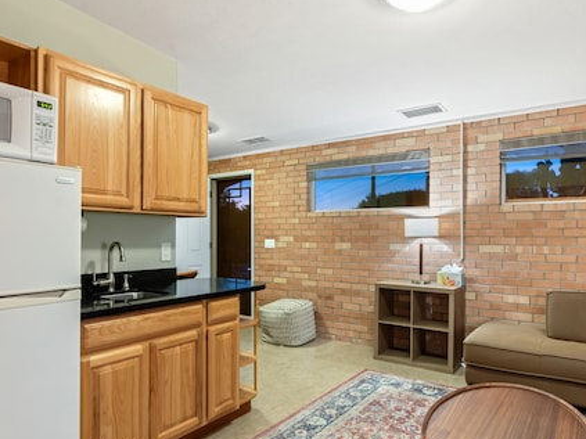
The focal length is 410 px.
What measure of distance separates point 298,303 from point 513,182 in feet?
8.55

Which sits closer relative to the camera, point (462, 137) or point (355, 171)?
point (462, 137)

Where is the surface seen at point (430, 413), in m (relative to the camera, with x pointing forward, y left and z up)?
(1.90, -0.67, -0.94)

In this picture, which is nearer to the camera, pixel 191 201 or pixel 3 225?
pixel 3 225

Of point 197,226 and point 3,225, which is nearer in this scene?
point 3,225

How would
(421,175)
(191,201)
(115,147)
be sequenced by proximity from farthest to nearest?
(421,175), (191,201), (115,147)

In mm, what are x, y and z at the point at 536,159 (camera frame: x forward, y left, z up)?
(3792, -2272, 545)

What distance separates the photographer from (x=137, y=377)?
2014 millimetres

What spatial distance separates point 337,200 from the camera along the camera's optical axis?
5004mm

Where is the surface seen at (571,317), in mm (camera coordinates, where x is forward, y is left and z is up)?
(3130, -2198, -780)

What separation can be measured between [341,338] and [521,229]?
2.27m

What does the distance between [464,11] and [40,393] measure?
268 centimetres

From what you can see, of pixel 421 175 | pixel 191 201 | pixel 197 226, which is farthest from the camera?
pixel 197 226

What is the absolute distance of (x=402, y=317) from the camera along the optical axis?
4.29 m

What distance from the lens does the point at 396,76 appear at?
3130mm

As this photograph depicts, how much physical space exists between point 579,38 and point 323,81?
5.43 feet

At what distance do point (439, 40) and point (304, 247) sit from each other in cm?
308

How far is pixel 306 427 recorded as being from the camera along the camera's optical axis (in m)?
2.56

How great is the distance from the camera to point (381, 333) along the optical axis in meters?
4.20

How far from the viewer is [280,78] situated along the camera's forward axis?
318cm

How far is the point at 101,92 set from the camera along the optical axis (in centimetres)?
225

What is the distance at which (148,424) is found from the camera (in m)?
2.06

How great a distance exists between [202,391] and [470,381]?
6.84ft
